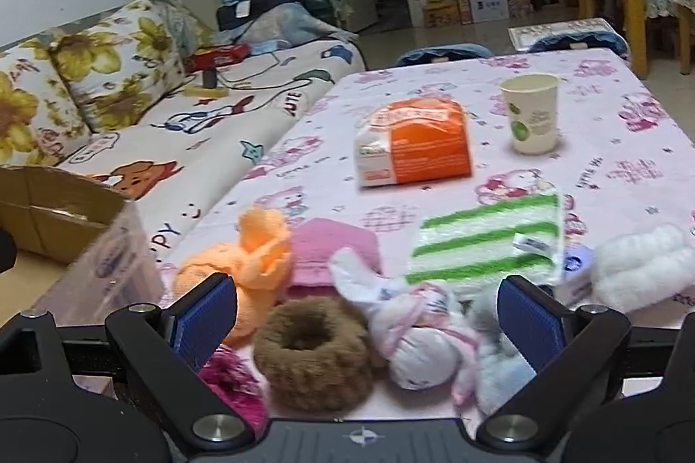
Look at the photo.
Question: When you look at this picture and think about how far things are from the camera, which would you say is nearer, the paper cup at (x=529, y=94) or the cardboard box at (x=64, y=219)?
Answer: The cardboard box.

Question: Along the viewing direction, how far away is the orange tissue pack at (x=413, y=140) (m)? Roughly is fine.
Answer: 0.50 metres.

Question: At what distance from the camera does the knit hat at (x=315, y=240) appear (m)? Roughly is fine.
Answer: 0.37 metres.

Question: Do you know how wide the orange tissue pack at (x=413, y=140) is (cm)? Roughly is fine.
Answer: 11 centimetres.

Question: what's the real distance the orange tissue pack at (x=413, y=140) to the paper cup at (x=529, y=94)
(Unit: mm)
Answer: 130 millimetres.

